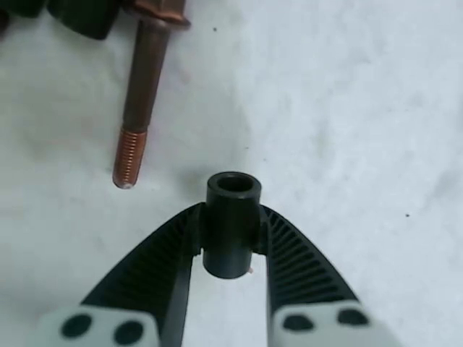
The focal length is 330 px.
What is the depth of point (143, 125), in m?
0.123
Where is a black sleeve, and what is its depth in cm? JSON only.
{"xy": [232, 199], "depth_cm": 11.2}
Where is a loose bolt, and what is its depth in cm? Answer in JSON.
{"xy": [144, 94], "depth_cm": 11.5}
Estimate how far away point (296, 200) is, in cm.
14.5
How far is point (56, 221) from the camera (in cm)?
15.3
